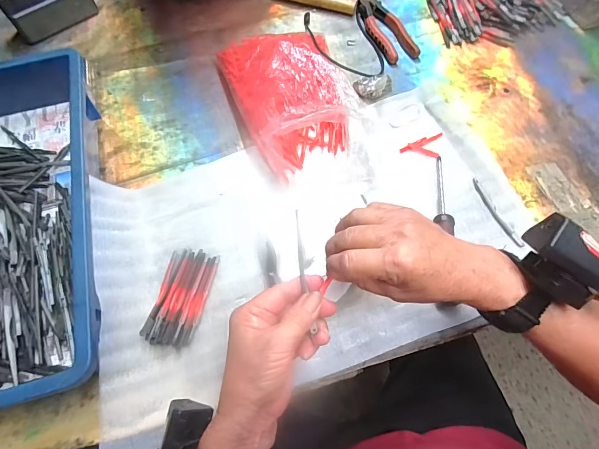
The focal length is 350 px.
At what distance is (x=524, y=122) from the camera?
0.511m

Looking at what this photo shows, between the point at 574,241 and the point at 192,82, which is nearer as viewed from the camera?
the point at 574,241

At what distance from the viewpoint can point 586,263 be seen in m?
0.233

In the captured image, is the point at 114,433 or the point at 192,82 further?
the point at 192,82

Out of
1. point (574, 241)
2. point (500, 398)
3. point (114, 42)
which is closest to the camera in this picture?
point (574, 241)

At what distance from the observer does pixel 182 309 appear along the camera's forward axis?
38.3 cm

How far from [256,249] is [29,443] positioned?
0.291 metres

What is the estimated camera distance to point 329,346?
1.206ft

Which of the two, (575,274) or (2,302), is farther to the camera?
(2,302)

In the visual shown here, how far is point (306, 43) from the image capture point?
50.0 cm

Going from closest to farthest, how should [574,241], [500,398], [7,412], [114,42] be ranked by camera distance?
[574,241], [7,412], [500,398], [114,42]

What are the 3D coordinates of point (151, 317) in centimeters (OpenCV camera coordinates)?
(-16.0, 10.0, 37.7)

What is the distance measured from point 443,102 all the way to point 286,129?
0.845 feet

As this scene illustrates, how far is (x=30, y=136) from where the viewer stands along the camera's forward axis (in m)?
0.495

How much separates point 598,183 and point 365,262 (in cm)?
42.3

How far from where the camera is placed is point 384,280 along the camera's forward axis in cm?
25.3

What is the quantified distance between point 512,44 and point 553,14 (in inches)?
4.69

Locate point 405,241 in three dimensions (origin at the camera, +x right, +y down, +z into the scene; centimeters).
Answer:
(7.5, 1.2, 24.8)

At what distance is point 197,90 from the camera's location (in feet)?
1.781

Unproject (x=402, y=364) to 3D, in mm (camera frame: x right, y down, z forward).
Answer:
(140, 191, 477)

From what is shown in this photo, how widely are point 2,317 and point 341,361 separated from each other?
36.1cm

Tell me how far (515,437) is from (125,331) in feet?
1.556

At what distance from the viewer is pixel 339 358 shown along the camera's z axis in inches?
14.31
